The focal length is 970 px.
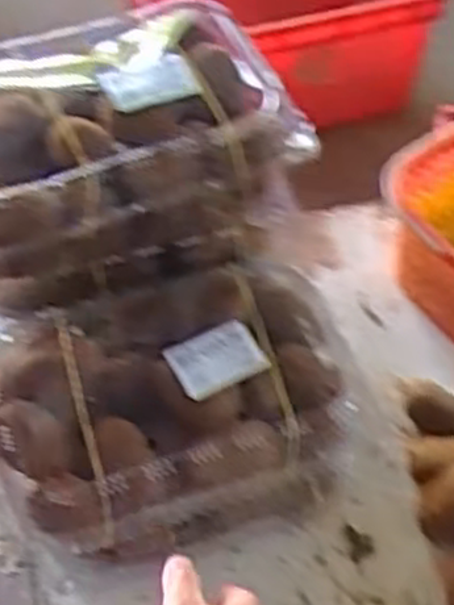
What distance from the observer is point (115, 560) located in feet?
2.418

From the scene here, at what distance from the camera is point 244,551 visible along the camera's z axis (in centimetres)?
80.0

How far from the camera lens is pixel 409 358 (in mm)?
928

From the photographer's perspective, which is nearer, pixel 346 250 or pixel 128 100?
pixel 128 100

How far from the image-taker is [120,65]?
757 mm

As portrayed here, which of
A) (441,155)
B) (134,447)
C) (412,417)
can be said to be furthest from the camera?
(441,155)

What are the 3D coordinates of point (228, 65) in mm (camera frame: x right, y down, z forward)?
(2, -174, 750)

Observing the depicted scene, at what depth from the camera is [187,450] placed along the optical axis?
2.118ft

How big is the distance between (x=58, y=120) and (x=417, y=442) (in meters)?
0.397

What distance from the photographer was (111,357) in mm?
735

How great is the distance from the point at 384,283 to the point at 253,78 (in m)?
0.327

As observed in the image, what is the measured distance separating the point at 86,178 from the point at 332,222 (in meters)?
0.444

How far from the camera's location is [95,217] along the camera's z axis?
2.348ft

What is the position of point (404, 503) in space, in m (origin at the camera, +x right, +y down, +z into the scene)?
(0.152, 0.171, 0.813)

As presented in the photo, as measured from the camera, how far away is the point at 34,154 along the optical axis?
2.369 feet

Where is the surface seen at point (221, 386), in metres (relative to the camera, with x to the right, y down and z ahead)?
(-0.004, 0.058, 0.677)

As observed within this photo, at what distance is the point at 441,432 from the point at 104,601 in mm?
327

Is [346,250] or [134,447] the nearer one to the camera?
[134,447]

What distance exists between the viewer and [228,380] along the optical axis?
0.676 meters

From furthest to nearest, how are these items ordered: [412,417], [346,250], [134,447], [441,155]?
[346,250] > [441,155] > [412,417] > [134,447]

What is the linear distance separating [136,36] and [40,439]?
0.321 meters

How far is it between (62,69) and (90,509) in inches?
13.30
